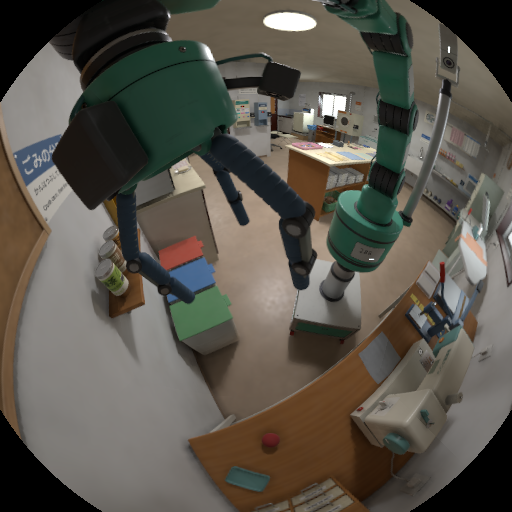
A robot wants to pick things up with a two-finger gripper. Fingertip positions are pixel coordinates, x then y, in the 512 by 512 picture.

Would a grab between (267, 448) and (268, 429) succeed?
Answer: Yes

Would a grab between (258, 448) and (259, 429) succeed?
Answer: No

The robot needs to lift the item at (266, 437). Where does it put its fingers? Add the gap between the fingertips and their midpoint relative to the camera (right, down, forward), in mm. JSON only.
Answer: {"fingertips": [[259, 440], [282, 437]], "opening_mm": 74, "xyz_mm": [46, 573, 351]}

